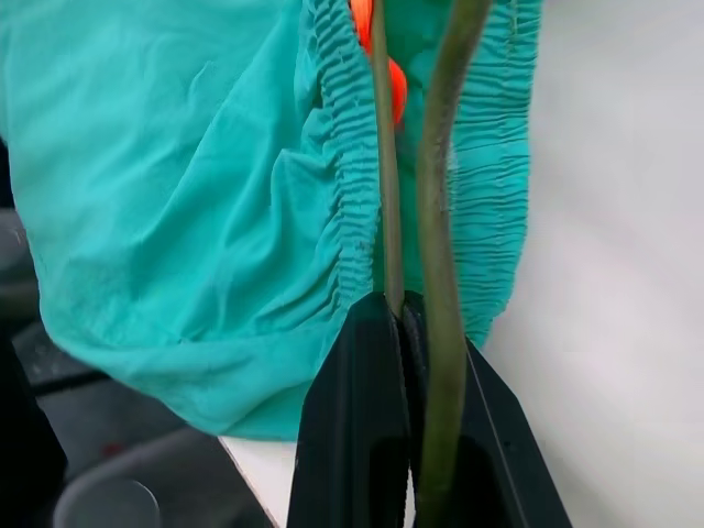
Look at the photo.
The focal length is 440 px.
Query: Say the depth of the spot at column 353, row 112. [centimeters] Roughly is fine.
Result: 10 cm
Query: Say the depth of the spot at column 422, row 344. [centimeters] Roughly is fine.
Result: 7 cm
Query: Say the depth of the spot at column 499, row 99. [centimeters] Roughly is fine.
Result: 11 cm
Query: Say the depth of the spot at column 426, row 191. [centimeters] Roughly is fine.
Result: 6 cm
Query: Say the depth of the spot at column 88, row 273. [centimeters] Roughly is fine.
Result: 15 cm
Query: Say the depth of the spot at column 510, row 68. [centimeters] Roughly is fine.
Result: 10 cm
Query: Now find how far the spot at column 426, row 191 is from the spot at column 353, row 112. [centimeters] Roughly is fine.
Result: 5 cm
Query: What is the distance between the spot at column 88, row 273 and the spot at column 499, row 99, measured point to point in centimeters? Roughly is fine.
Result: 14 cm
